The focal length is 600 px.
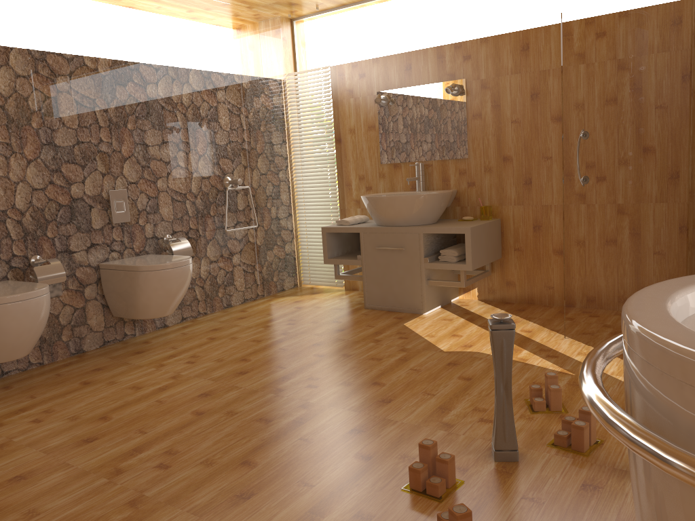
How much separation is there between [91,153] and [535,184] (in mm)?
2724

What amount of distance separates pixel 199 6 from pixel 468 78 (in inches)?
74.9

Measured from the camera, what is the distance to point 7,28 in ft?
10.2

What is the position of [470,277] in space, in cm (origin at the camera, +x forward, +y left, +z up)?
(388, -79, -11)

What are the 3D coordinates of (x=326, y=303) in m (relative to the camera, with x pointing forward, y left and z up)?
(4.42, 0.15, -0.32)

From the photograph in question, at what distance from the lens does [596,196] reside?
306 cm

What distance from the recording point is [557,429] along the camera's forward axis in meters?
2.16

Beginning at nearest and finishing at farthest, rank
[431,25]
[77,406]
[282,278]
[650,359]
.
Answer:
[650,359] → [77,406] → [431,25] → [282,278]

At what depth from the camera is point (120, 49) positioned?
12.0 feet

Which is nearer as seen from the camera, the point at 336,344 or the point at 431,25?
the point at 336,344

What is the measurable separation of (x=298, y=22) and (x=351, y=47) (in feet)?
1.86

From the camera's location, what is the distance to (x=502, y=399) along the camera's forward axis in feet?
6.35

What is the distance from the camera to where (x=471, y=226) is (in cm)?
370

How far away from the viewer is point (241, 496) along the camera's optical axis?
1.84 m

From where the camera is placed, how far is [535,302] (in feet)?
13.1

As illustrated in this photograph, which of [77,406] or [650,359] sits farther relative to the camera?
[77,406]

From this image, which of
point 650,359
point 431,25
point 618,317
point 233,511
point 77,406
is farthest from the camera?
point 431,25

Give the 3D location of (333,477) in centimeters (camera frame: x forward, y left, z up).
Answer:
(193, 4, -69)

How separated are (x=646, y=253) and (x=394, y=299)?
1549mm

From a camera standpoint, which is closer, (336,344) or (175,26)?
(336,344)

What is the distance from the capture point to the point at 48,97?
3.29 meters

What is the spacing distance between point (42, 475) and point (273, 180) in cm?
309

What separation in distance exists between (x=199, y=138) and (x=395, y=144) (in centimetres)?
139
